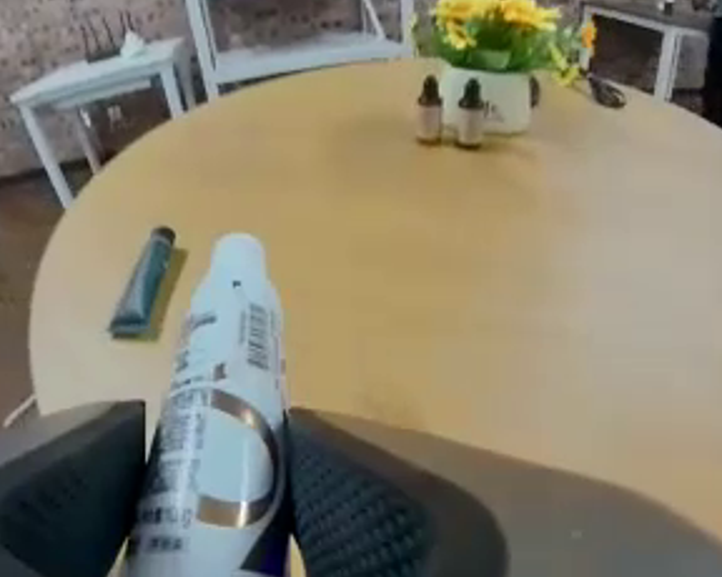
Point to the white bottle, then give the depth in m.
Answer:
[219, 417], 0.093 m

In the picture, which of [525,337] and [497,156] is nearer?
[525,337]

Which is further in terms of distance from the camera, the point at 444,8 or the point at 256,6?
the point at 256,6

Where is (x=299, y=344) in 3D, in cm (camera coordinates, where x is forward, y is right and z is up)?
(26.1, -4.0, -3.9)

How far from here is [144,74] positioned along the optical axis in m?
1.261

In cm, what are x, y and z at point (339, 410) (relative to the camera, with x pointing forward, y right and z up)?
(22.9, -1.0, -7.2)

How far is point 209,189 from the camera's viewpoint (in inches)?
16.08

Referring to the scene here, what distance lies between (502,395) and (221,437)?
0.631 feet

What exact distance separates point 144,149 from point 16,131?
2537mm

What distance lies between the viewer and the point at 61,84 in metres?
1.158

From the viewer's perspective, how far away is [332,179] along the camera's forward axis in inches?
16.57

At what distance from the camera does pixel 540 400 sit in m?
0.237

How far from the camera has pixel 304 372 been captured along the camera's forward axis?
245 millimetres

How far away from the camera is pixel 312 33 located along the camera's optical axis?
1.972m

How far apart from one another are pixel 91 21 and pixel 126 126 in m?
0.740

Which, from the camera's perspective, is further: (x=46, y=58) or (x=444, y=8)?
(x=46, y=58)

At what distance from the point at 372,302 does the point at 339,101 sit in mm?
463

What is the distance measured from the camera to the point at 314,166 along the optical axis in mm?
443
